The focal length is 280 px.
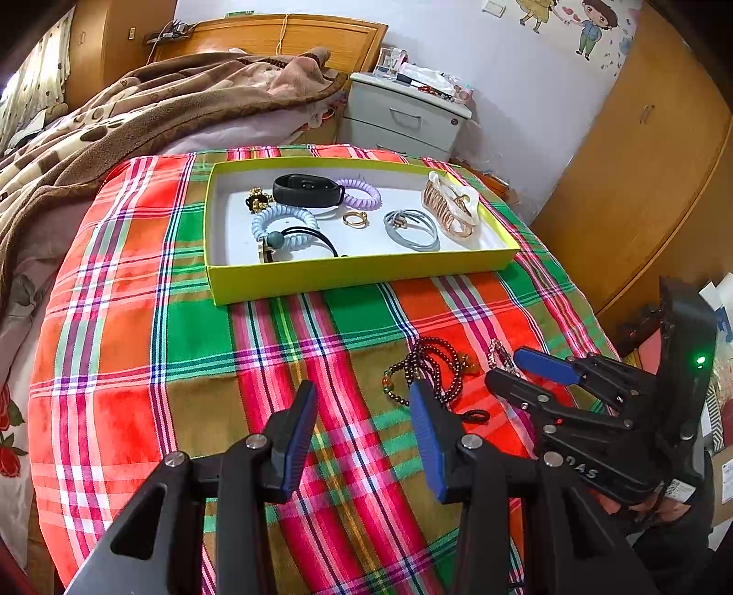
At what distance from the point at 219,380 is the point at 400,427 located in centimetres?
10.4

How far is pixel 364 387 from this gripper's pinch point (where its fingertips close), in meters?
0.031

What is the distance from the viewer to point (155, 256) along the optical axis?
0.564 ft

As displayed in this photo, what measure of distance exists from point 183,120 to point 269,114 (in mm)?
203

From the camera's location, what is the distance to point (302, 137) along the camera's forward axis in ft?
2.227

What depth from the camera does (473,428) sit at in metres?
0.160

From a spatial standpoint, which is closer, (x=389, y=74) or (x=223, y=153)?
(x=223, y=153)

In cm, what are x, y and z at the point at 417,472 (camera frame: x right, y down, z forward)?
(3.0, 8.7, 13.6)

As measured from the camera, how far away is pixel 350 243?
0.744 ft

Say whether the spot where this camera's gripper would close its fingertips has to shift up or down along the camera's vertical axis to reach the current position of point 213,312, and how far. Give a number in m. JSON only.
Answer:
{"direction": "up", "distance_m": 0.036}

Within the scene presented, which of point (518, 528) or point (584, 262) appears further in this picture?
point (584, 262)

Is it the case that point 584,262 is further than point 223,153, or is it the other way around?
point 584,262

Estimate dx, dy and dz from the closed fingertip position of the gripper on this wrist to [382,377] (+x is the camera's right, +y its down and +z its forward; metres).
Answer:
(0.012, 0.003, 0.036)

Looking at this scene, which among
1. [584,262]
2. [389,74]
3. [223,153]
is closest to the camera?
[223,153]

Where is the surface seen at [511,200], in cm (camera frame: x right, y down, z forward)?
(68.3, -52.4, 108.7)

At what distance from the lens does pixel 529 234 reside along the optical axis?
0.355 m

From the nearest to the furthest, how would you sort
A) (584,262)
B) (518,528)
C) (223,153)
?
(518,528)
(223,153)
(584,262)

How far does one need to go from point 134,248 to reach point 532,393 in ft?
1.017

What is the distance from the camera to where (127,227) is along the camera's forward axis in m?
0.176

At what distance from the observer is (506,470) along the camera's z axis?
0.203 feet

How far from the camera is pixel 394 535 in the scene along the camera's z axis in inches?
4.40

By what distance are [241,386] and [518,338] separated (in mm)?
218

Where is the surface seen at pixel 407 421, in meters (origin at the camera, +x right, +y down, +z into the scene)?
(0.026, 0.062, 0.154)

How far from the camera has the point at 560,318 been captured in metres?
0.257

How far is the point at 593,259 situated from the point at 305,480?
1101 mm

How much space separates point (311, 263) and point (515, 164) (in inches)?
55.14

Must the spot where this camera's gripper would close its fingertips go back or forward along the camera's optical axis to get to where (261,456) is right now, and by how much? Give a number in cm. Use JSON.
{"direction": "back", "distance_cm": 5.9}
